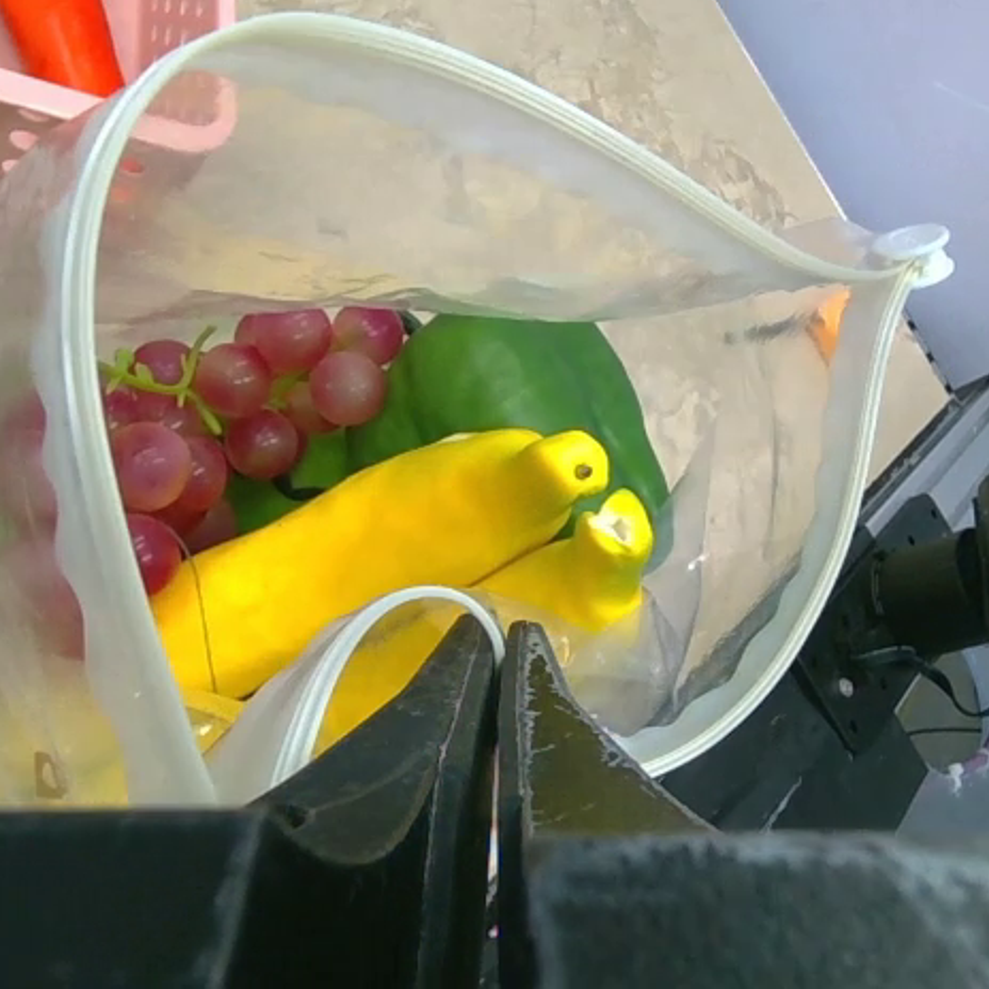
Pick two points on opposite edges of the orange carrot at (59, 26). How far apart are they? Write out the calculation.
Actual size ≈ 3.1 cm
Endpoints: (14, 38), (103, 15)
Size in pixels = √((103 − 14)² + (38 − 15)²) = 92 px
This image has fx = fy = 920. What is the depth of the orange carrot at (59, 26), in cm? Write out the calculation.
Distance = focal length × actual size / size in pixels = 920 × 3.1 / 92 = 31.0 cm
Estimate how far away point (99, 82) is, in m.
0.321
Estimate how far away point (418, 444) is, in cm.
21.6
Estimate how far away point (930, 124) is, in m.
0.691
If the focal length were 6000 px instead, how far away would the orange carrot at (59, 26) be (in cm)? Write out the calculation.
Distance = focal length × actual size / size in pixels = 6000 × 3.1 / 92 = 202.2 cm
